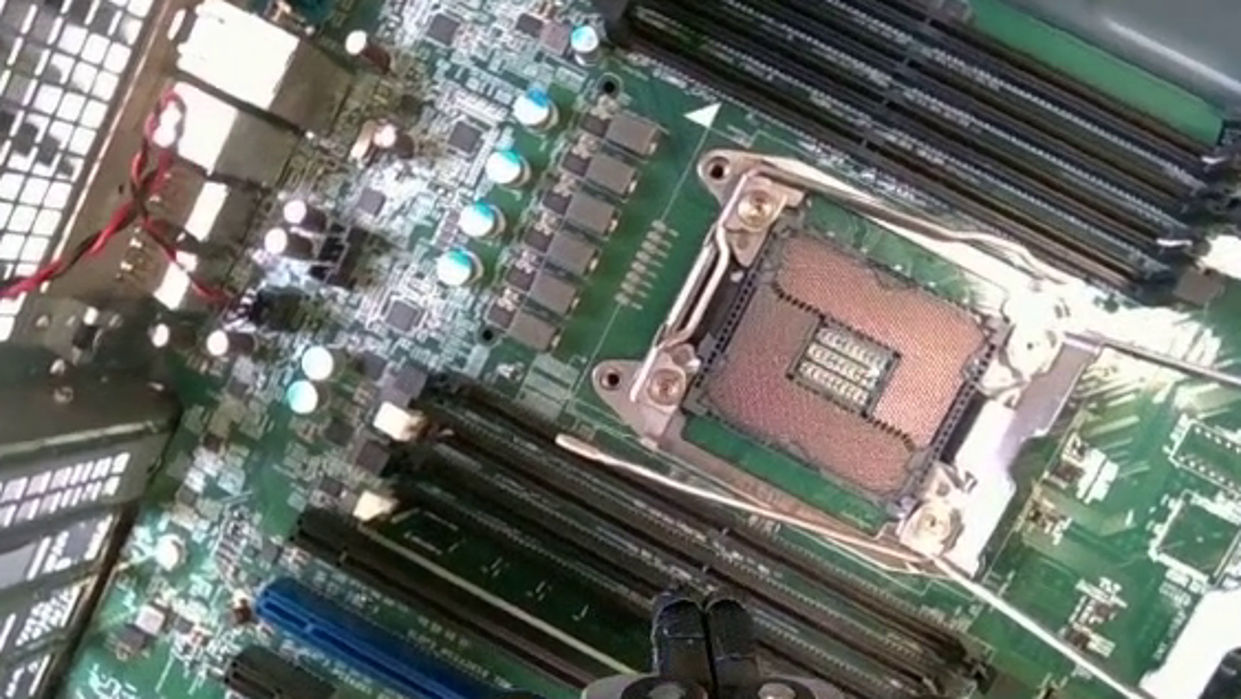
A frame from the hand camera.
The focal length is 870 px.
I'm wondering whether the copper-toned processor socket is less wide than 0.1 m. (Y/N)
Y

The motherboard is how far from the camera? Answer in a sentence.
I'd estimate 0.212 m.

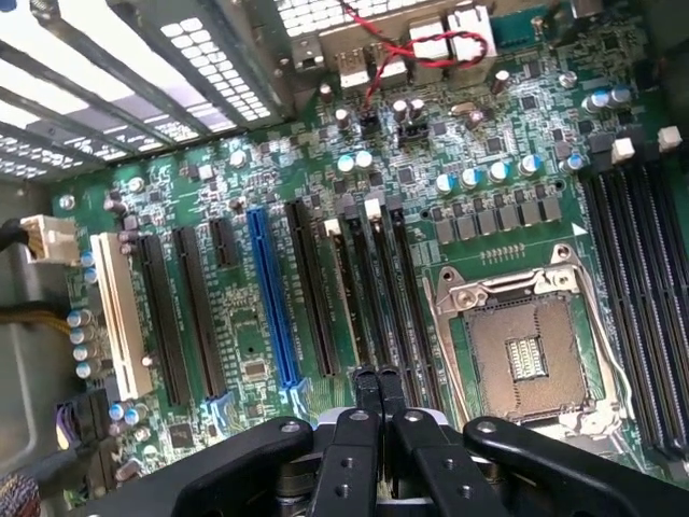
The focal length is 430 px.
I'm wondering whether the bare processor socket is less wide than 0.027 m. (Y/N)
N

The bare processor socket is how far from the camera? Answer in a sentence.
I'd estimate 0.205 m.

